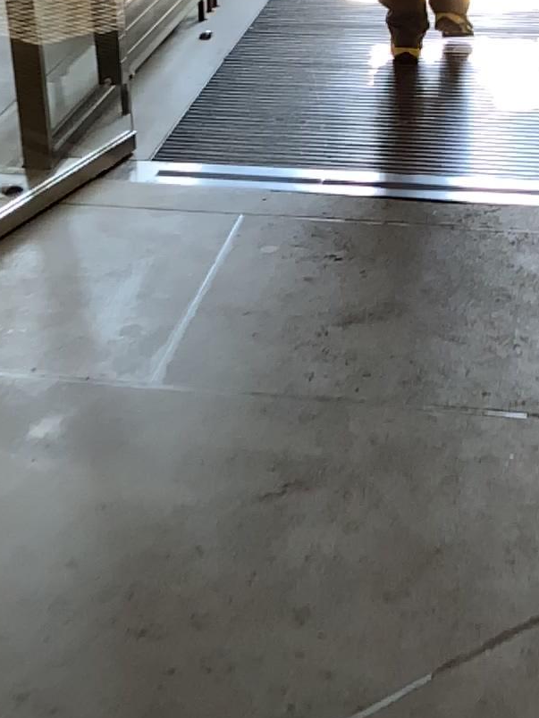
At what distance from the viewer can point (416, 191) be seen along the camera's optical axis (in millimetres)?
3642

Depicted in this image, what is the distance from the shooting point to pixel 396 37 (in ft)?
14.4

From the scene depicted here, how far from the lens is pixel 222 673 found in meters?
2.13

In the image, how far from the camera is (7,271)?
3.32 metres

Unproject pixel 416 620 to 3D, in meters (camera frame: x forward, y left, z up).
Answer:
(2.22, -0.23, -0.40)

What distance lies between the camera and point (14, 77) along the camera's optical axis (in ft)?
12.2

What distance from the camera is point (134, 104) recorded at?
13.9 ft

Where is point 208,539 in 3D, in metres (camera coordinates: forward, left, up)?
(2.41, 0.10, -0.30)

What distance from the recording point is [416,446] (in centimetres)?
264

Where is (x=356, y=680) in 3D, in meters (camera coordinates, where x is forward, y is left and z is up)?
(2.11, -0.13, -0.46)

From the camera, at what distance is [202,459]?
8.59ft

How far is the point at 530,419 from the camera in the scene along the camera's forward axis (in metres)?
2.70
